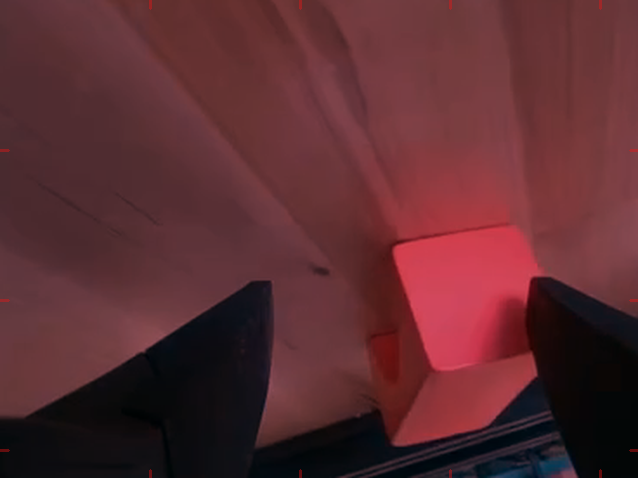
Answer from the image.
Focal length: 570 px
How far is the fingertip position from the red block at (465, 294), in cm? approximately 1.3 cm
